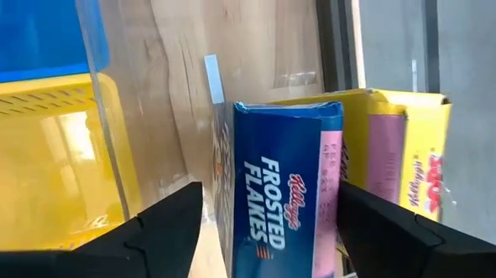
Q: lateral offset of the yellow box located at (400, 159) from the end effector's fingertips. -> right by 4.8 cm
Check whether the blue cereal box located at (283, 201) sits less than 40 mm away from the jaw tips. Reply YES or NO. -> YES
